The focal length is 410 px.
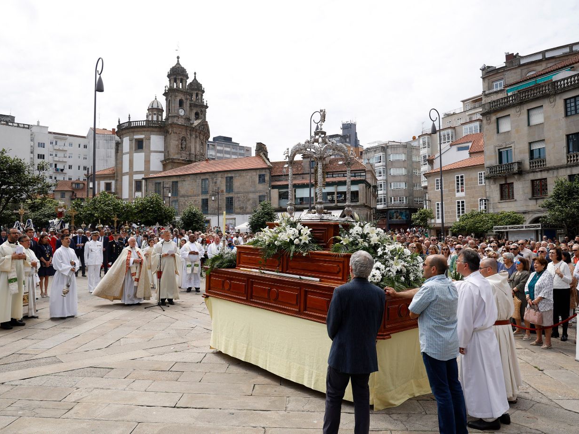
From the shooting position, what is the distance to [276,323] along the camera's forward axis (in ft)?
19.0

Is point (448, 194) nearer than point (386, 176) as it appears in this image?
Yes

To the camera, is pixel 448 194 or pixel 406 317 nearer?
pixel 406 317

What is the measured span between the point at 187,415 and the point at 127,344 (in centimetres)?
338

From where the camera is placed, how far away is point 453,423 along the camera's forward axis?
379cm

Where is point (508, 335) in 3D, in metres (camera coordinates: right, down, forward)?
(2.67, 1.44, 5.04)

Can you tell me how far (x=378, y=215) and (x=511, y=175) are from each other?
32776 mm

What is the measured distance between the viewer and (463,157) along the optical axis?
46304mm

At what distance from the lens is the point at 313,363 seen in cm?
517

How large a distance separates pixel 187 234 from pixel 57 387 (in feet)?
55.3

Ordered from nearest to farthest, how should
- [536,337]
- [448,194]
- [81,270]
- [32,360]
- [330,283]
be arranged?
[330,283], [32,360], [536,337], [81,270], [448,194]

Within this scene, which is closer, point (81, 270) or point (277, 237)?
point (277, 237)

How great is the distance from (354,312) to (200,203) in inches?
2039

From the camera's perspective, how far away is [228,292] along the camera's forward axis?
6.74 metres

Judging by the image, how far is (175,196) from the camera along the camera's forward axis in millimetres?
55387

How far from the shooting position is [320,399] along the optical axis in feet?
16.5

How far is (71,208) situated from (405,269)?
3211cm

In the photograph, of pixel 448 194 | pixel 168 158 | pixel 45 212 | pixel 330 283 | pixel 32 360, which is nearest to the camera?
pixel 330 283

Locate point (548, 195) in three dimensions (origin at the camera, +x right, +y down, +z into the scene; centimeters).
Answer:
(1807, -148, 2885)

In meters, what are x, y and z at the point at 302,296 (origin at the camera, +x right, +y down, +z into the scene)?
(0.17, 1.04, 5.40)

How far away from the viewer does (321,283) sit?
5.34 meters

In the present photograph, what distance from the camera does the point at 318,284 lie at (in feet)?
17.2

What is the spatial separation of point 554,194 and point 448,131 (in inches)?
1343
